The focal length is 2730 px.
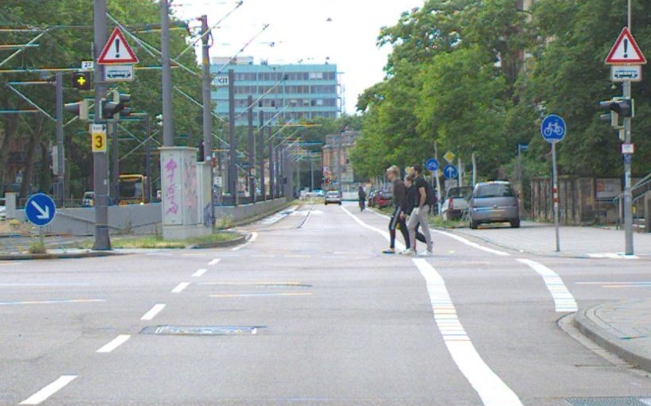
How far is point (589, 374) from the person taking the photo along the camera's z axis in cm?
2162

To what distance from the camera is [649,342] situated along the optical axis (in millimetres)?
24988

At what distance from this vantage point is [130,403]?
59.6 ft

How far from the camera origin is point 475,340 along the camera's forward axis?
2640cm
